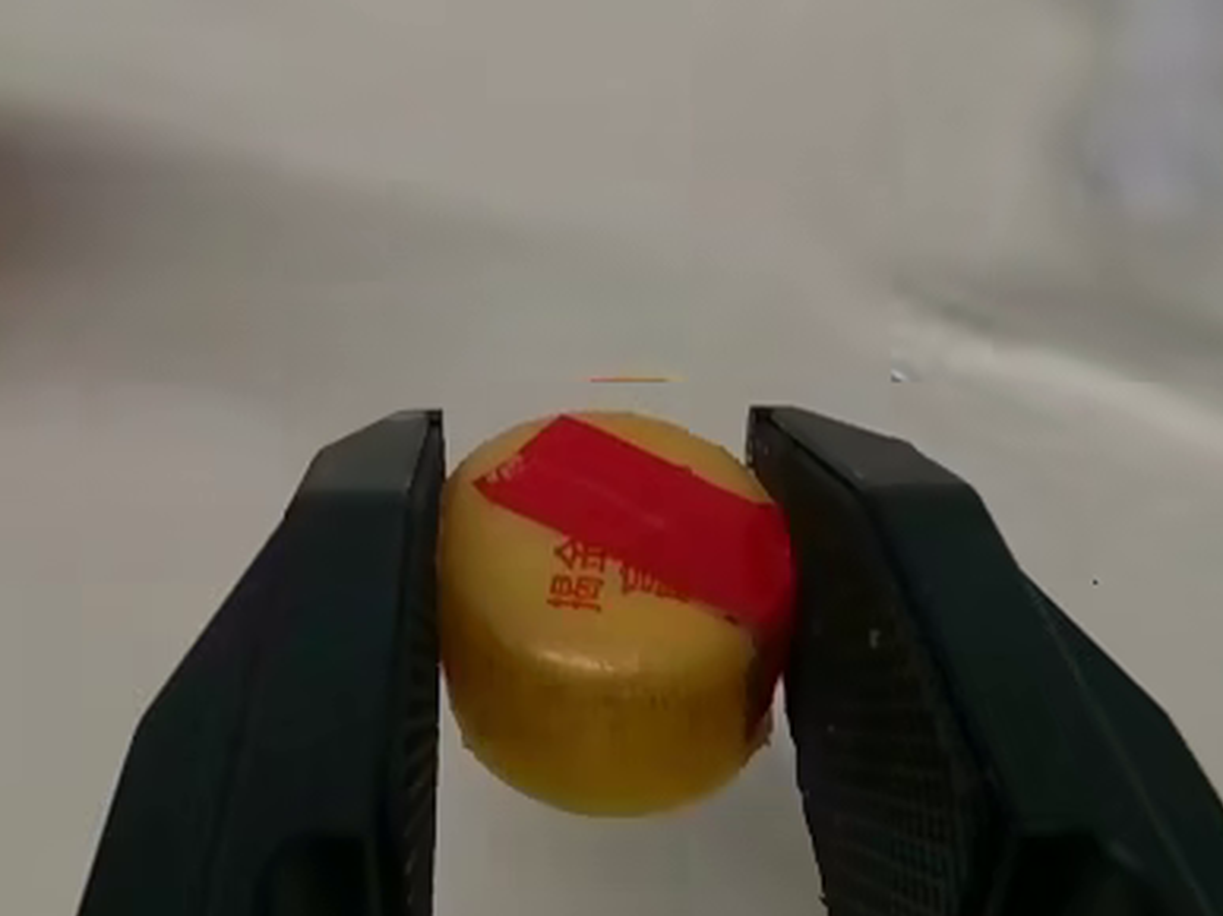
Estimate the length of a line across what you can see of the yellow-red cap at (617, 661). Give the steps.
Real span ≈ 2.9 cm
Edge pixels: (617, 412), (617, 816)
Span in the image = 816 − 412 = 404 px
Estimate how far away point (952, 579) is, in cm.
7.1
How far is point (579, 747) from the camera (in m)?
0.08
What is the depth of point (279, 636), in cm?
6.9
